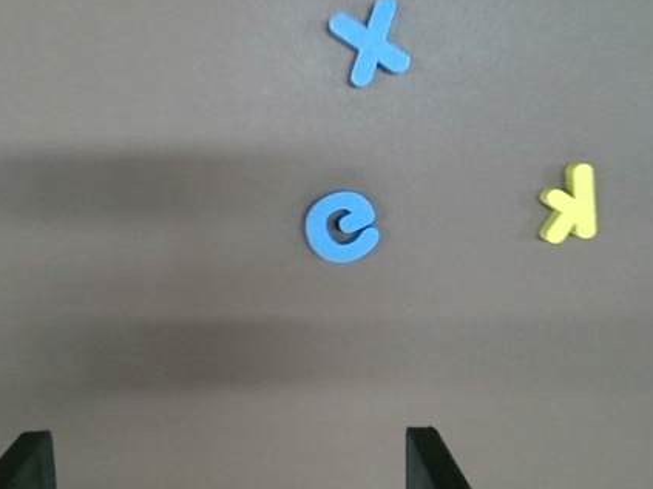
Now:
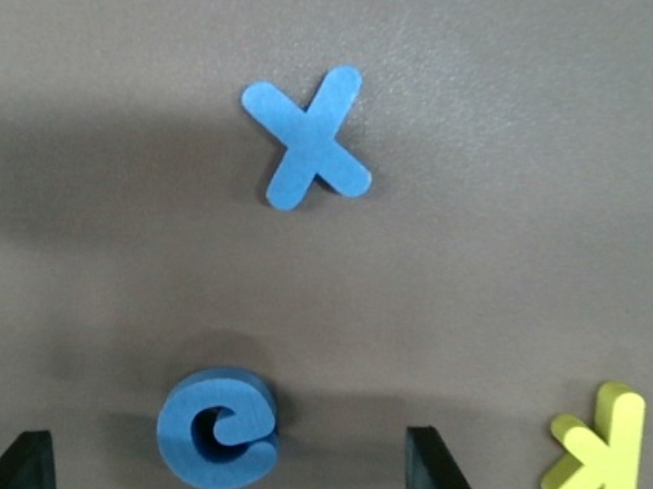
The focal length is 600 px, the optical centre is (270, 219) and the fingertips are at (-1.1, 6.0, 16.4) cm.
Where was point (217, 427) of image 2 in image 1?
[341, 222]
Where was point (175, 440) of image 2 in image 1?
[317, 233]
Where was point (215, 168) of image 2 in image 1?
[318, 69]
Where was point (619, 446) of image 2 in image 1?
[581, 196]
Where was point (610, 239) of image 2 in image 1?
[557, 76]
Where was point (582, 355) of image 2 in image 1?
[552, 149]
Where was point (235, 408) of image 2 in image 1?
[350, 209]
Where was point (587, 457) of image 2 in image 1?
[562, 207]
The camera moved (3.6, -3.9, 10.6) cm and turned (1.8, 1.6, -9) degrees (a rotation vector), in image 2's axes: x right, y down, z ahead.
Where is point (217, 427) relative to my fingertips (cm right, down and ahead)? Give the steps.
In image 1: (341, 222)
Lens distortion: small
Without the rotation = (341, 222) rotated by (-1.8, -1.6, 9) degrees = (321, 250)
Shift in y = 250 - 427 = -177 px
Pixels from centre = 250 - 219 = 31 px
Depth = (focal length · move down - pixels from centre · move ahead) / shift = (600 · (-3.9) - 31 · 10.6) / (-177) = (-2340 - 328.6) / (-177) = -2668.6 / (-177) = 15.1 cm
Right of the camera = (x - centre x) · depth / focal length = (217 - 270) · 15.1 / 600 = -1.3 cm
Down from the camera = (y - centre y) · depth / focal length = (427 - 219) · 15.1 / 600 = 5.2 cm
Offset = (right, down, depth) - fingertips = (-1.3, 5.2, 15.1) - (-1.1, 6.0, 16.4) = (-0.2, -0.8, -1.3) cm
Would closing now pinch that exact spot? yes
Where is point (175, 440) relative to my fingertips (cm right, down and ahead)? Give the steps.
In image 1: (317, 233)
Lens distortion: small
Without the rotation = (317, 233) rotated by (-1.8, -1.6, 9) degrees = (296, 258)
Shift in y = 258 - 440 = -182 px
Pixels from centre = 258 - 219 = 39 px
Depth = (focal length · move down - pixels from centre · move ahead) / shift = (600 · (-3.9) - 39 · 10.6) / (-182) = (-2340 - 413.4) / (-182) = -2753.4 / (-182) = 15.1 cm
Right of the camera = (x - centre x) · depth / focal length = (175 - 270) · 15.1 / 600 = -2.4 cm
Down from the camera = (y - centre y) · depth / focal length = (440 - 219) · 15.1 / 600 = 5.6 cm
Offset = (right, down, depth) - fingertips = (-2.4, 5.6, 15.1) - (-1.1, 6.0, 16.4) = (-1.3, -0.4, -1.3) cm
Would closing now pinch that exact spot? yes
